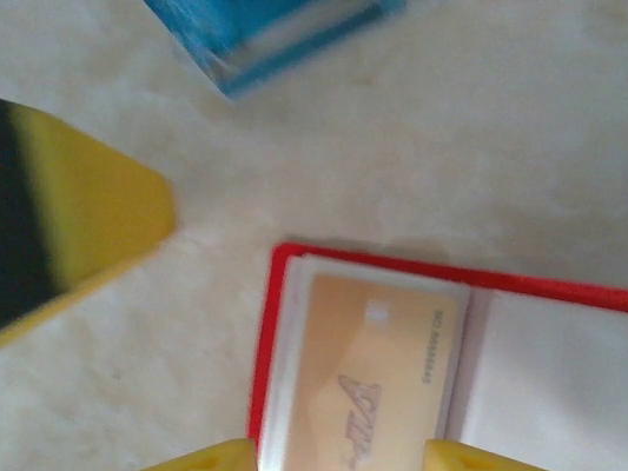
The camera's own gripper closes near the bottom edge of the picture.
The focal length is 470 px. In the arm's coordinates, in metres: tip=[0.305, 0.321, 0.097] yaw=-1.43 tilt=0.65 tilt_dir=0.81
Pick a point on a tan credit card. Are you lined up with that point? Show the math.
Tan credit card: at (368, 400)
Going straight down, the gripper lands at: (431, 399)
Offset right in the image ≈ -0.022 m
Offset up in the image ≈ -0.002 m
Image right, in the arm's axes = (cos(yaw), sin(yaw)) = (cos(-1.43), sin(-1.43)) = (0.140, -0.990)
Image up, in the arm's axes = (-sin(yaw), cos(yaw)) = (0.990, 0.140)
Move = offset right × image right + offset up × image up = -0.022 × (0.140, -0.990) + (-0.002) × (0.990, 0.140) = (-0.005, 0.021) m
Goal = tip + move = (0.305, 0.321) + (-0.005, 0.021) = (0.300, 0.342) m
Length of the move = √((-0.005)² + 0.021²) = 0.022 m
Lined up (within 0.02 m)? 0.022 ≥ 0.02, so no
